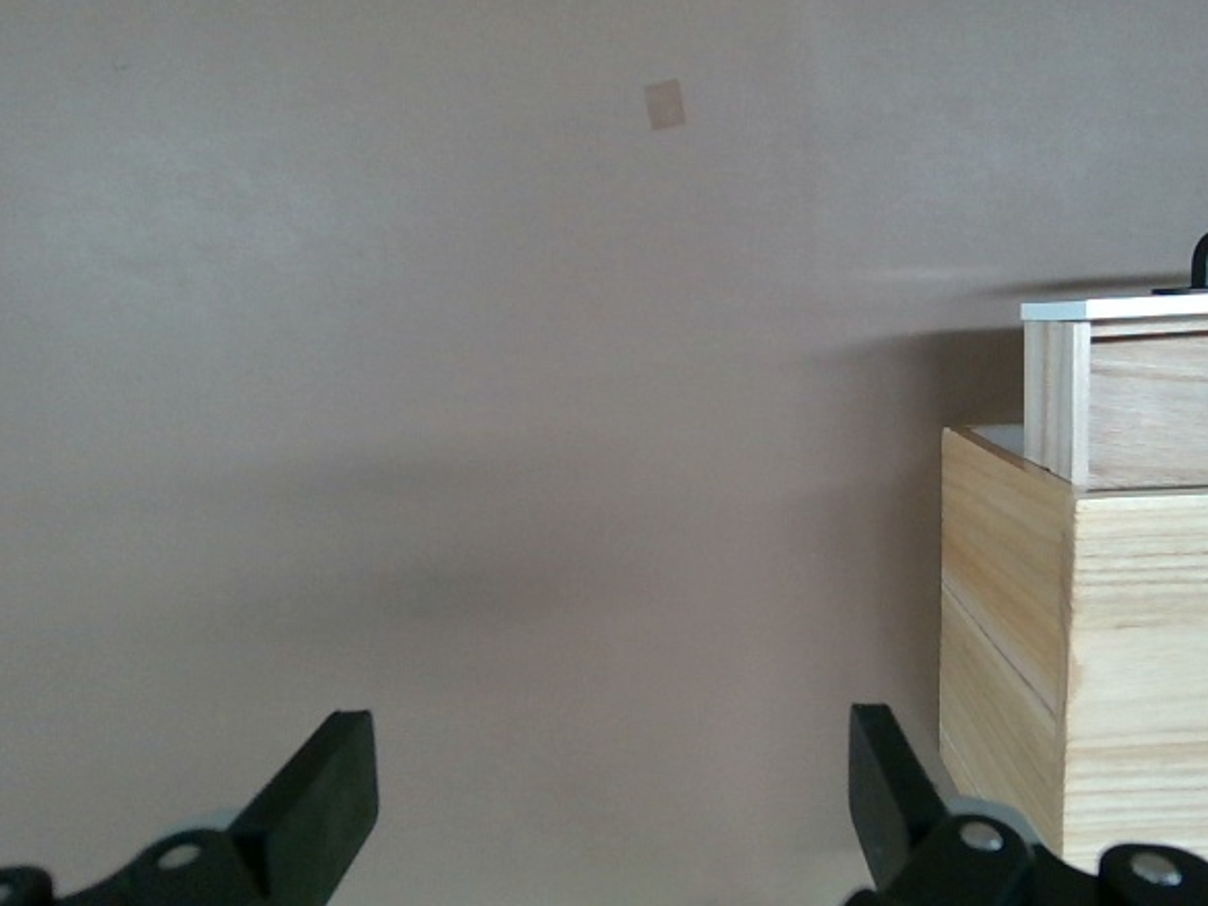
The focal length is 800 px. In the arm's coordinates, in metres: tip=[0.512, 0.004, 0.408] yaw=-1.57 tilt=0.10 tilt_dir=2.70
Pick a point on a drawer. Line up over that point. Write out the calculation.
Drawer: at (1186, 391)
Going straight down, the gripper lands at: (676, 408)
Offset right in the picture: about 0.249 m
Offset up in the picture: about 0.031 m
Picture right, in the arm's axes = (cos(yaw), sin(yaw)) = (cos(-1.57), sin(-1.57)) = (0.001, -1.000)
Picture up, in the arm's axes = (-sin(yaw), cos(yaw)) = (1.000, 0.001)
Move = offset right * picture right + offset up * picture up = 0.249 * (0.001, -1.000) + 0.031 * (1.000, 0.001) = (0.031, -0.249) m
Target = tip + move = (0.512, 0.004) + (0.031, -0.249) = (0.543, -0.245) m
Length of the move = sqrt(0.031^2 + (-0.249)^2) = 0.251 m
Lined up before moving (within 0.02 m)? 0.251 >= 0.02, so no
